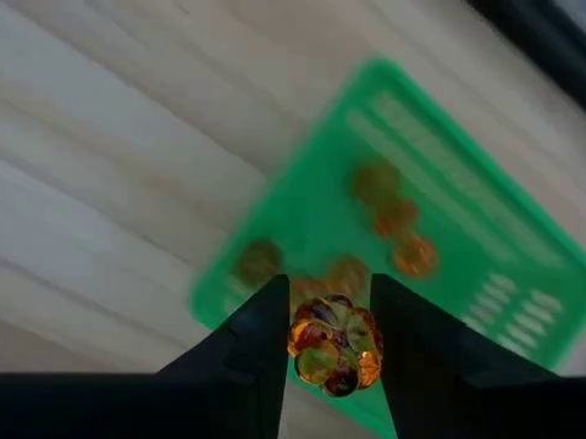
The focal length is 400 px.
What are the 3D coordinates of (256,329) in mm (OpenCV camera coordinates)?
(-6, 20, 71)

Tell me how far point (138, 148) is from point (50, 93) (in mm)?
41

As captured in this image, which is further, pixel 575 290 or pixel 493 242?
pixel 493 242

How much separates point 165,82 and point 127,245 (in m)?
0.076

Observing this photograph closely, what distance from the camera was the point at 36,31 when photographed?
163 mm

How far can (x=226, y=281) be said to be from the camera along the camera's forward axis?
0.190 meters

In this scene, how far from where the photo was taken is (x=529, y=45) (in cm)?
21.2

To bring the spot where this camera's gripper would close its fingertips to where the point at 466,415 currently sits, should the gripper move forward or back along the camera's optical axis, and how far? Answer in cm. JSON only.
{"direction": "back", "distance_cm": 5.2}

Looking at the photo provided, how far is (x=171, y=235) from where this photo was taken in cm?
18.3

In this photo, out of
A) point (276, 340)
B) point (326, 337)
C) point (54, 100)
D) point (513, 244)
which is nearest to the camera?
point (276, 340)

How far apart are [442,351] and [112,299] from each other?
0.158 metres

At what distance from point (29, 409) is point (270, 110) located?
0.168 m

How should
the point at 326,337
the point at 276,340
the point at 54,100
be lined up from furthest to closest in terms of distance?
the point at 54,100, the point at 326,337, the point at 276,340

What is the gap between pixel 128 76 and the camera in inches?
6.80

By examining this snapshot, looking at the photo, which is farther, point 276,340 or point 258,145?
point 258,145

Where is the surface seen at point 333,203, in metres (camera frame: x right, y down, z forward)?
(0.020, -0.008, 0.198)

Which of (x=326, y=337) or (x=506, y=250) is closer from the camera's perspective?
(x=326, y=337)

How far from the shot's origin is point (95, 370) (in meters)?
0.181

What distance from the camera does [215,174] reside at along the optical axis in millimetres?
185

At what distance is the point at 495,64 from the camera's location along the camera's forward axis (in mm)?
214

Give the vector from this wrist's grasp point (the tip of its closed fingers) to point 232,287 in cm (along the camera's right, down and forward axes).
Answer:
(-3.9, 1.4, 8.2)

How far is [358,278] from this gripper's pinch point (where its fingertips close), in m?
0.098

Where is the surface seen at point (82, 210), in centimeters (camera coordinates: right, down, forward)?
(-9.3, -0.4, 17.3)

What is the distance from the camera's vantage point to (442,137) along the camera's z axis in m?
0.158

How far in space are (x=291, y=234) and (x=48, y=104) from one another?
4.76 inches

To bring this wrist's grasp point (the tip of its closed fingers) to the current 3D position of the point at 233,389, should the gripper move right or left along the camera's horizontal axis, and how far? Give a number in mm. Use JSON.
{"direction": "left", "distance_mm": 17}

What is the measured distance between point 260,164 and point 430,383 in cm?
13.9
